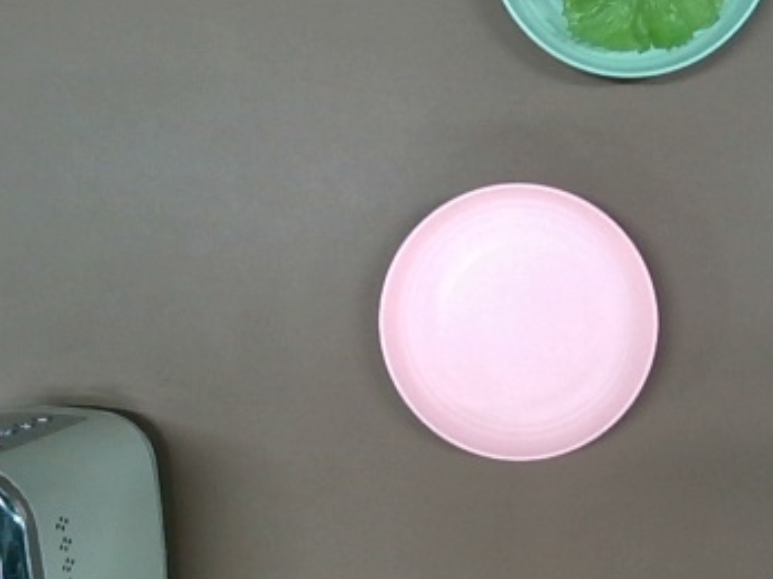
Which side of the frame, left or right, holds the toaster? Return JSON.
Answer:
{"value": "left"}
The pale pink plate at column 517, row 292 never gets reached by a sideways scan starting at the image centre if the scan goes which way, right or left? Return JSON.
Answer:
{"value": "left"}
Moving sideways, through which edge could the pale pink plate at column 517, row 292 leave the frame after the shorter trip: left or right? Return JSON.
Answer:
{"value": "right"}
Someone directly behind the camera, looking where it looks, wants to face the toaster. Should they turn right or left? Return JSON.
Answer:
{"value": "left"}
